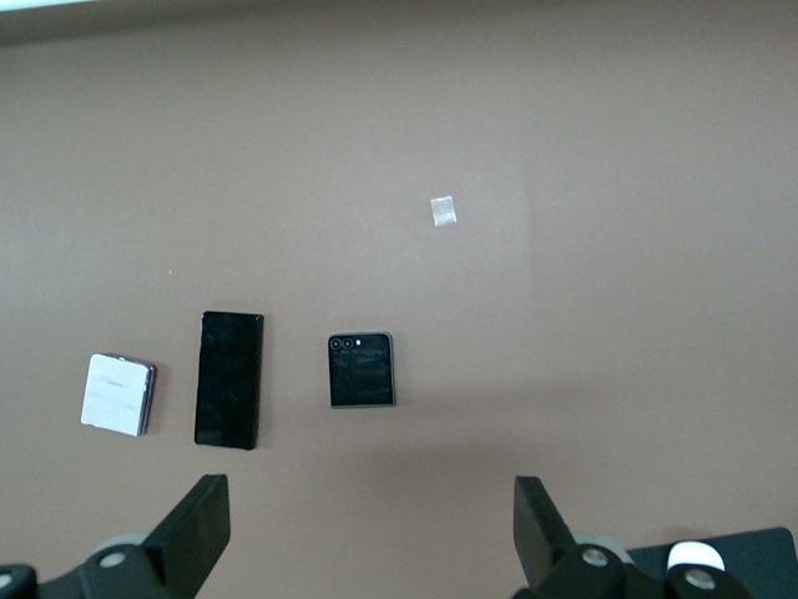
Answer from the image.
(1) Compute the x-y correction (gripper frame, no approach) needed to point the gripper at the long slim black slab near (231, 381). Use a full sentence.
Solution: To line the gripper up with the long slim black slab near (231, 381) in its own frame, it should move 19 cm left and 6 cm down.
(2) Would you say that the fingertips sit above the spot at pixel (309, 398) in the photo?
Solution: No.
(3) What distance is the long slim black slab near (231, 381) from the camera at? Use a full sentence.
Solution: In this image, the depth of the long slim black slab near (231, 381) is roughly 56 cm.
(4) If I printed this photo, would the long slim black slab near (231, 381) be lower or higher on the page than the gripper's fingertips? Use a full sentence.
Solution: In the photo, the long slim black slab near (231, 381) appears higher than the gripper's fingertips.
